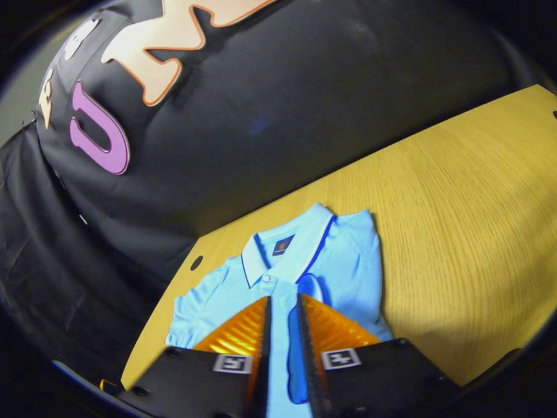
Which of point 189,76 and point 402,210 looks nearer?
point 402,210

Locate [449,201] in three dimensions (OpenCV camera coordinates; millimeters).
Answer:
(167, -8, 151)

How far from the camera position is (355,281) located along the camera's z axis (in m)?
0.162

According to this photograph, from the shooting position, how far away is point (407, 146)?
10.23 inches

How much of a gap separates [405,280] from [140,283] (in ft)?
3.230

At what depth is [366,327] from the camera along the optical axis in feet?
0.386

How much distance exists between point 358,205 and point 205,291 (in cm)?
31.3

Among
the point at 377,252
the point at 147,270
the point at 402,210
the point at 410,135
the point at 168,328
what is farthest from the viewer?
the point at 147,270

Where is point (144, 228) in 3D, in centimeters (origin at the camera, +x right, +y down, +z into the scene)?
(-46.2, 7.6, 60.2)

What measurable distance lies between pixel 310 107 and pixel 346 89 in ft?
0.212

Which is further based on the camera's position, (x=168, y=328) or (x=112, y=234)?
(x=112, y=234)

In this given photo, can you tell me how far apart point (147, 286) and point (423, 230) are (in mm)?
1011

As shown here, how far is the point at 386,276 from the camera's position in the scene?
15.2cm

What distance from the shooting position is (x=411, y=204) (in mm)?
187

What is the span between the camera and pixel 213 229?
1.831ft

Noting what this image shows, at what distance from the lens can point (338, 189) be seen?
1.031ft

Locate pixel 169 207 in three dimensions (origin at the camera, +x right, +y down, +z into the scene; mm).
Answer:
(-296, -5, 504)

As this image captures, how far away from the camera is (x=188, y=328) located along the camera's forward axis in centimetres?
27.4

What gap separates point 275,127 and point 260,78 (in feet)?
0.316

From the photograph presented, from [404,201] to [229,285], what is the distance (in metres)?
0.285

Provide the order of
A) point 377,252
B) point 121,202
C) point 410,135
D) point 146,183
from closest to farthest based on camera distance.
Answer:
point 377,252, point 410,135, point 146,183, point 121,202

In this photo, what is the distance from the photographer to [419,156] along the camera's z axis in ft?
0.739

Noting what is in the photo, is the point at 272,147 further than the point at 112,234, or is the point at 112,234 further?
the point at 112,234
